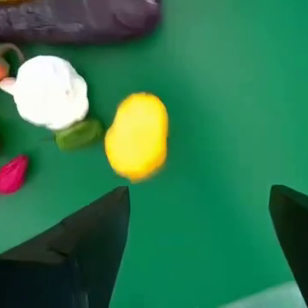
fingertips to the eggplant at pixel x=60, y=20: 17.1 centimetres
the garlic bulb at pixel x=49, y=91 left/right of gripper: left
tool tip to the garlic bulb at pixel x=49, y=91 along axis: 11.1 centimetres
